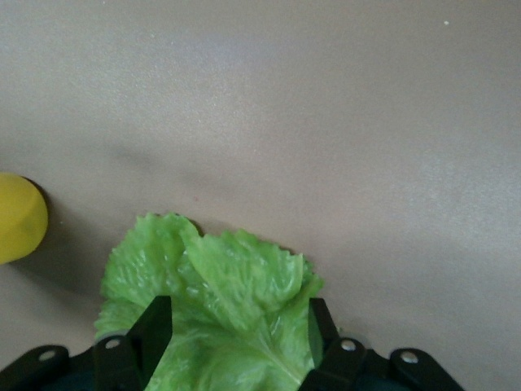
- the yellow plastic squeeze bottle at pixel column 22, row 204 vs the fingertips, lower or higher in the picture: higher
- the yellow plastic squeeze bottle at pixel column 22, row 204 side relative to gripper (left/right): left
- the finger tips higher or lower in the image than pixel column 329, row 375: higher
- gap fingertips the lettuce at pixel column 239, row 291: 23 mm
